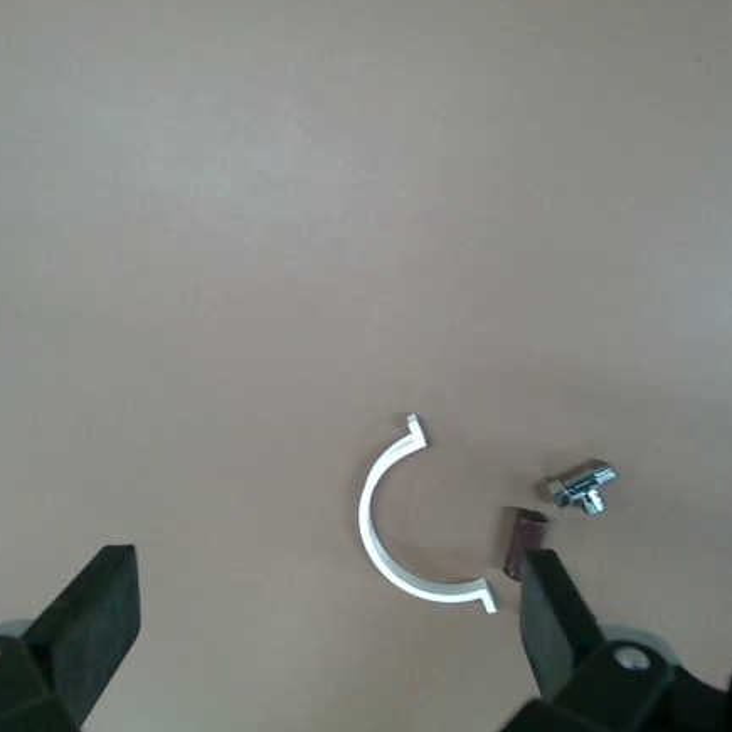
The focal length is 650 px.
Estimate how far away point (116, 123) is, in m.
0.617
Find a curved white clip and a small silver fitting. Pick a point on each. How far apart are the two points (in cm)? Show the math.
Curved white clip: pixel (475, 591), depth ≈ 61.4 cm
Small silver fitting: pixel (576, 487), depth ≈ 59.4 cm
Difference in the image plane ≈ 13.6 cm
Depth difference = 61.4 − 59.4 = 2.0 cm
Straight-line distance = √(difference in the image plane² + depth difference²) = √(13.6² + 2.0²) = 13.7 cm
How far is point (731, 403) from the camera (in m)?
0.591
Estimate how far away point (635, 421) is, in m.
0.601
